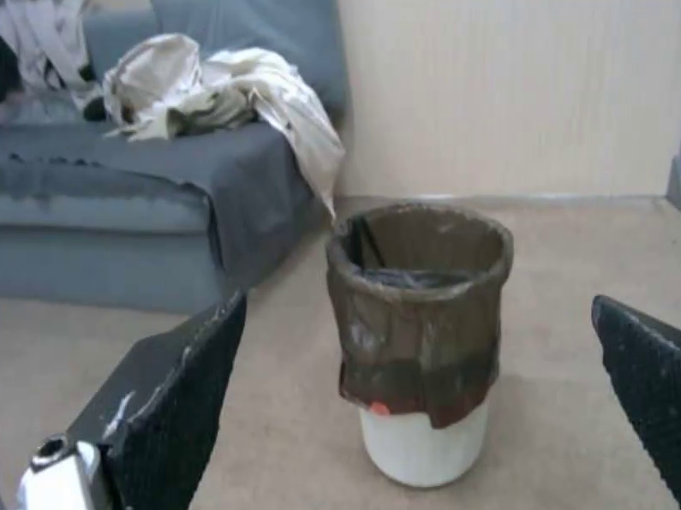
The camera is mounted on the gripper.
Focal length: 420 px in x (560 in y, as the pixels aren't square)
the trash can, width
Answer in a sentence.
To fit around the trash can, the fingers should spread 8.2 in.
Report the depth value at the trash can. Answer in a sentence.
The range from the camera to the trash can is 19.3 in.
